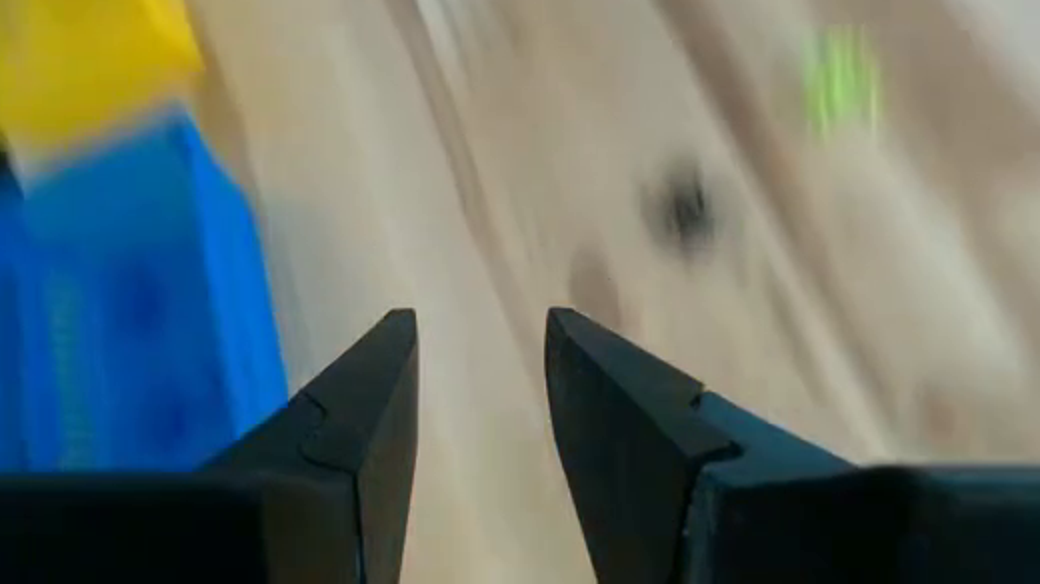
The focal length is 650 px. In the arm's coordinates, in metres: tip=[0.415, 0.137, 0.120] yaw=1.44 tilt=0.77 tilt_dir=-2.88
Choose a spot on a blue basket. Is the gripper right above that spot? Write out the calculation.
Blue basket: at (117, 363)
Spot straight below the gripper: (584, 393)
Offset right in the image ≈ -0.197 m
Offset up in the image ≈ 0.016 m
Image right, in the arm's axes = (cos(yaw), sin(yaw)) = (cos(1.44), sin(1.44)) = (0.130, 0.991)
Image up, in the arm's axes = (-sin(yaw), cos(yaw)) = (-0.991, 0.130)
Move = offset right × image right + offset up × image up = -0.197 × (0.130, 0.991) + 0.016 × (-0.991, 0.130) = (-0.041, -0.193) m
Target = tip + move = (0.415, 0.137) + (-0.041, -0.193) = (0.374, -0.056) m
Length of the move = √((-0.041)² + (-0.193)²) = 0.197 m
Lined up (within 0.02 m)? 0.197 ≥ 0.02, so no
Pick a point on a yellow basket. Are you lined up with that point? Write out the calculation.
Yellow basket: at (59, 35)
Spot straight below the gripper: (584, 393)
Offset right in the image ≈ -0.266 m
Offset up in the image ≈ 0.195 m
Image right, in the arm's axes = (cos(yaw), sin(yaw)) = (cos(1.44), sin(1.44)) = (0.130, 0.991)
Image up, in the arm's axes = (-sin(yaw), cos(yaw)) = (-0.991, 0.130)
Move = offset right × image right + offset up × image up = -0.266 × (0.130, 0.991) + 0.195 × (-0.991, 0.130) = (-0.228, -0.238) m
Target = tip + move = (0.415, 0.137) + (-0.228, -0.238) = (0.187, -0.101) m
Length of the move = √((-0.228)² + (-0.238)²) = 0.330 m
Lined up (within 0.02 m)? 0.330 ≥ 0.02, so no
